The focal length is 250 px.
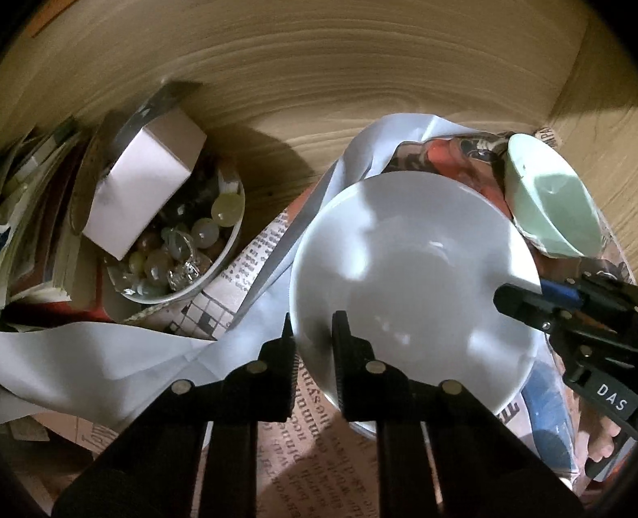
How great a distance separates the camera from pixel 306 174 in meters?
0.21

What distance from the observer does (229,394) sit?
62 mm

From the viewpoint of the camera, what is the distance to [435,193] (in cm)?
14.1

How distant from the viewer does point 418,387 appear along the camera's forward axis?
0.07 m

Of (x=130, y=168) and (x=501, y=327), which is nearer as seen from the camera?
(x=130, y=168)

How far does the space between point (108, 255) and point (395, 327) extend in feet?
0.60

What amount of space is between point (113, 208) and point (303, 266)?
3.90 inches

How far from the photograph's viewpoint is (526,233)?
16.7cm

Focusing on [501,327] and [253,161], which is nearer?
[501,327]

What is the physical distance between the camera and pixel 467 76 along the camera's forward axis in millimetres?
150

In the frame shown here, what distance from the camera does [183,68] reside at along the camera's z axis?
0.10m

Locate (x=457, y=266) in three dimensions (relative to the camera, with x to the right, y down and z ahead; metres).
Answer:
(0.096, 0.006, 0.154)

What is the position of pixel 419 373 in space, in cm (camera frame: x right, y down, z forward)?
(6.0, 6.8, 13.0)

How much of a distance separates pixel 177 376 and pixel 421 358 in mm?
149

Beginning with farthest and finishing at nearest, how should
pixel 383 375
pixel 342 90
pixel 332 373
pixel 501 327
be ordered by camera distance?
pixel 342 90 → pixel 501 327 → pixel 332 373 → pixel 383 375

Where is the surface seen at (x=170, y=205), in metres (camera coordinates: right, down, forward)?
(-0.082, -0.029, 0.118)

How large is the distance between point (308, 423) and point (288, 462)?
0.03m

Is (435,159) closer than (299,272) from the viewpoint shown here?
No

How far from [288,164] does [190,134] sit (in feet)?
0.31

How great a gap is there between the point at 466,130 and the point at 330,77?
0.15 metres

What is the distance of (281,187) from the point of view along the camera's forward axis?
0.676ft

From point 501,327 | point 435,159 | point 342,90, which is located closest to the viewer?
point 501,327

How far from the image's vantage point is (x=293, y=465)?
0.11 metres
